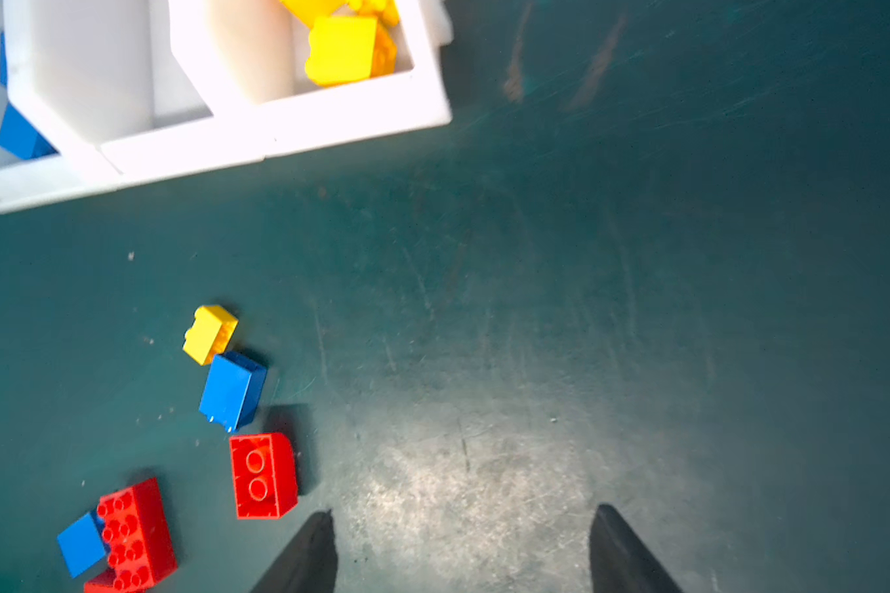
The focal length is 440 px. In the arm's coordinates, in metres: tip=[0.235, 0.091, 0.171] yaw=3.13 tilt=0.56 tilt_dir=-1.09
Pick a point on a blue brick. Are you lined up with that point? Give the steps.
Blue brick: at (237, 376)
Spot straight below the gripper: (528, 389)
Offset right in the picture ≈ -0.184 m
Offset up in the picture ≈ 0.002 m
Picture right, in the arm's axes = (cos(yaw), sin(yaw)) = (cos(3.13), sin(3.13)) = (-1.000, 0.012)
Picture up, in the arm's axes = (-sin(yaw), cos(yaw)) = (-0.012, -1.000)
Move = offset right × picture right + offset up × picture up = -0.184 × (-1.000, 0.012) + 0.002 × (-0.012, -1.000) = (0.184, -0.004) m
New position = tip + move = (0.235, 0.091) + (0.184, -0.004) = (0.419, 0.087) m
Length of the move = √(0.184² + (-0.004)²) = 0.184 m
Lined up (within 0.02 m)? 0.184 ≥ 0.02, so no
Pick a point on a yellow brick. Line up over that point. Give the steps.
Yellow brick: at (207, 338)
Spot straight below the gripper: (528, 389)
Offset right in the picture ≈ -0.209 m
Offset up in the picture ≈ 0.024 m
Picture right, in the arm's axes = (cos(yaw), sin(yaw)) = (cos(3.13), sin(3.13)) = (-1.000, 0.012)
Picture up, in the arm's axes = (-sin(yaw), cos(yaw)) = (-0.012, -1.000)
Move = offset right × picture right + offset up × picture up = -0.209 × (-1.000, 0.012) + 0.024 × (-0.012, -1.000) = (0.209, -0.027) m
New position = tip + move = (0.235, 0.091) + (0.209, -0.027) = (0.444, 0.064) m
Length of the move = √(0.209² + (-0.027)²) = 0.211 m
Lined up before moving (within 0.02 m)? 0.211 ≥ 0.02, so no
